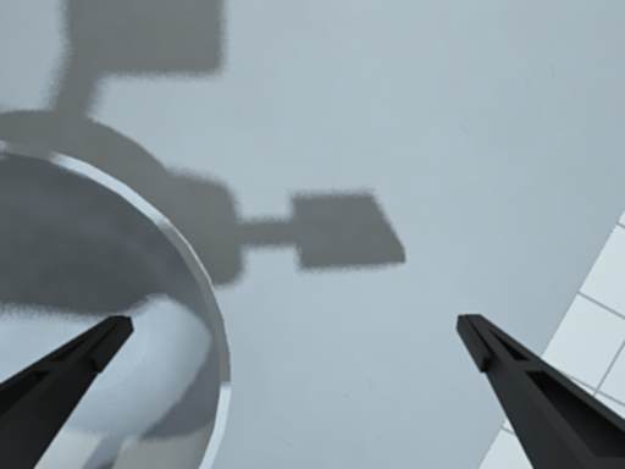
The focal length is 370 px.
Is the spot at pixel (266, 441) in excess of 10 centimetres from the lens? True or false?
True.
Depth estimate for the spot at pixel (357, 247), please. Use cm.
Its depth is about 15.5 centimetres.
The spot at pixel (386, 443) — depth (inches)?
It's roughly 6.4 inches from the lens.
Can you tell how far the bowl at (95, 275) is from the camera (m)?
0.147 metres from the camera.
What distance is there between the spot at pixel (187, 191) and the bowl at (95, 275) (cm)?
They're about 4.9 centimetres apart.
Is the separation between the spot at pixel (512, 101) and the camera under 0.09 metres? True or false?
False.
